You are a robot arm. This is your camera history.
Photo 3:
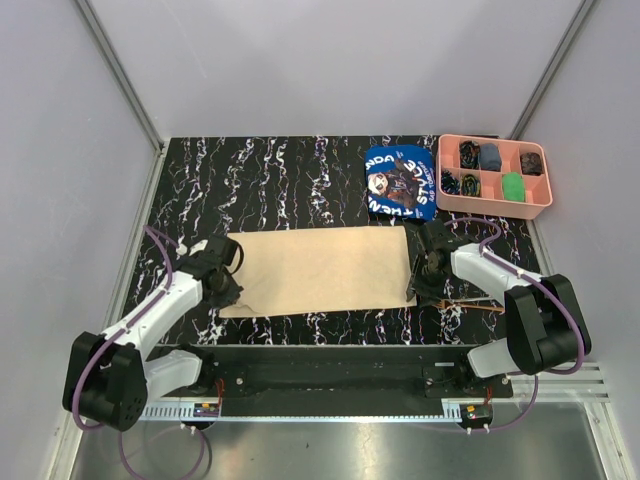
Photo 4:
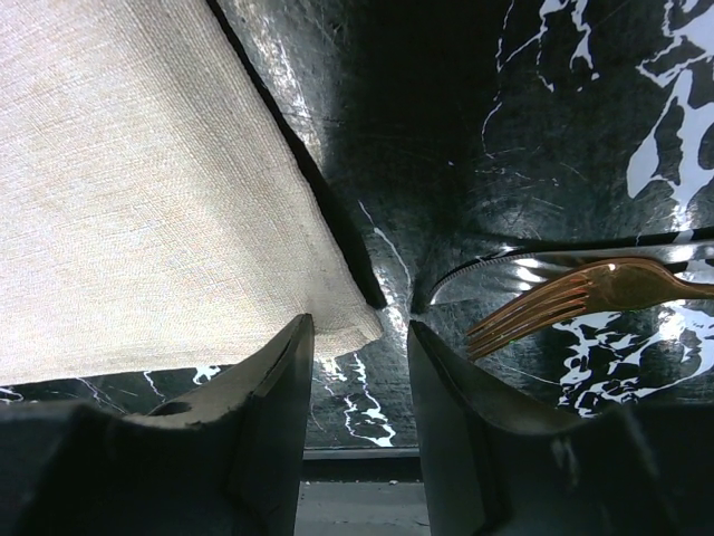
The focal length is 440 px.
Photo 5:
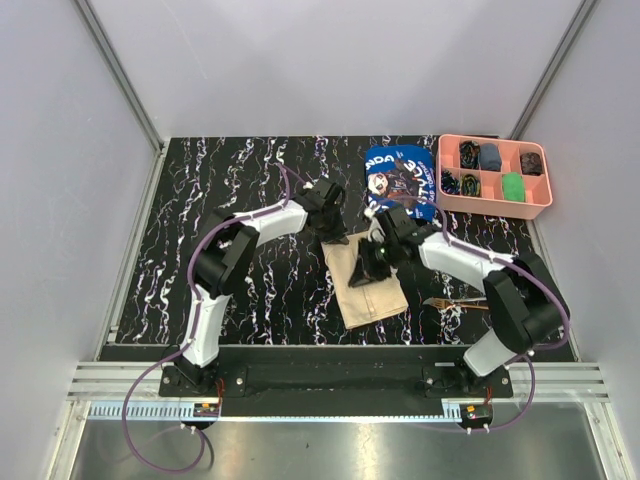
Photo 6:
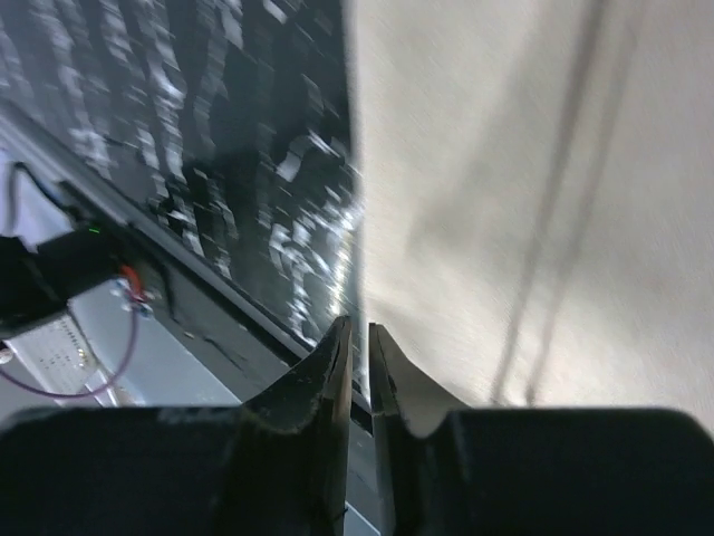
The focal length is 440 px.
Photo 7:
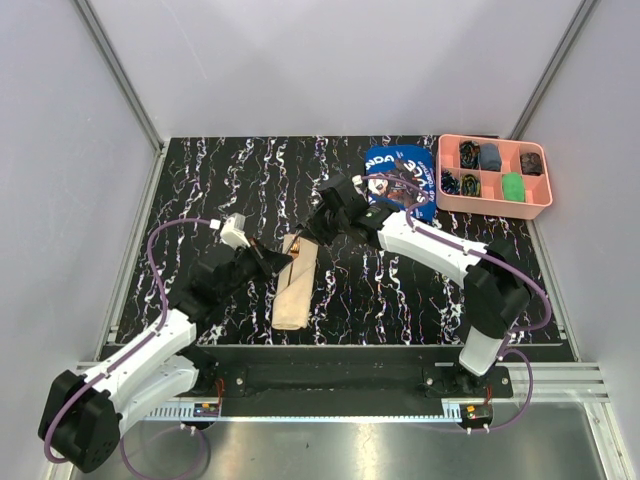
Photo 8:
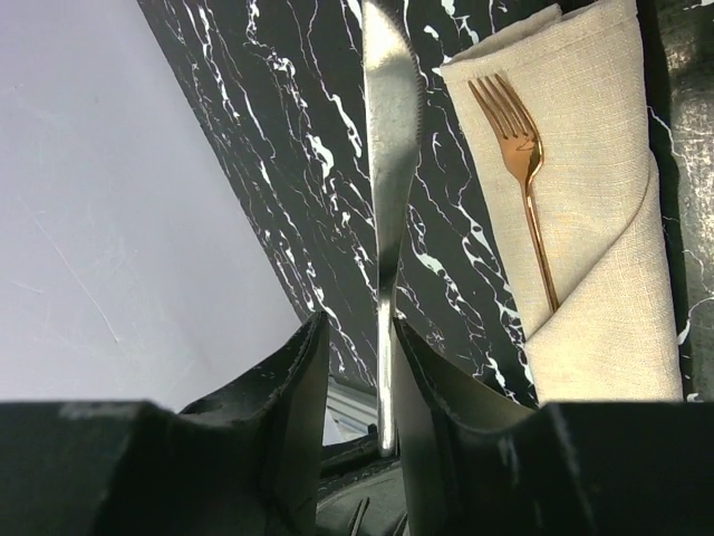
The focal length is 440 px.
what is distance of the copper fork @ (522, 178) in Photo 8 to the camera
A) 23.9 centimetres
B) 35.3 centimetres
A)
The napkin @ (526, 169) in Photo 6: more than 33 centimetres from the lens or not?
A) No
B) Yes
A)
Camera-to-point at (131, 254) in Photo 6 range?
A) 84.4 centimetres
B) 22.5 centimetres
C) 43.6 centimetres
C)
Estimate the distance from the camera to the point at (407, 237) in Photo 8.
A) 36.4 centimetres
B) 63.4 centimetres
A)
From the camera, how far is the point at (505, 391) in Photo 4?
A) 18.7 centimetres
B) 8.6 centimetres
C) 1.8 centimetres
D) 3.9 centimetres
B)
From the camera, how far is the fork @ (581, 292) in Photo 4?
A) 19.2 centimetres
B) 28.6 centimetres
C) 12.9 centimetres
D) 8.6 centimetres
C)
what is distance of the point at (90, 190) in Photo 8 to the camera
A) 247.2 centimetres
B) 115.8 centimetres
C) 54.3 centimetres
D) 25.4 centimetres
C)
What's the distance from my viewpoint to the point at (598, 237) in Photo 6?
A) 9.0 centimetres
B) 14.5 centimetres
B)
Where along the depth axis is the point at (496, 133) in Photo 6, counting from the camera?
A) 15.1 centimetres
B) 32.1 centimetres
A)
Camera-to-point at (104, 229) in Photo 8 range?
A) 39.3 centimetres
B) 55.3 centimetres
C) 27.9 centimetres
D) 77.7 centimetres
B)
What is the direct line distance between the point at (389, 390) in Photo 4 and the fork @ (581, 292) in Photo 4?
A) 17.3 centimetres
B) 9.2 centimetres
B)
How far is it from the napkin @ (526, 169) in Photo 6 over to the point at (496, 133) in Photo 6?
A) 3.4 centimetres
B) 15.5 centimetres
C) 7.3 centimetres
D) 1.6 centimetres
D)
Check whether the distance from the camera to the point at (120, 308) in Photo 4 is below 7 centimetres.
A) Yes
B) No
B)
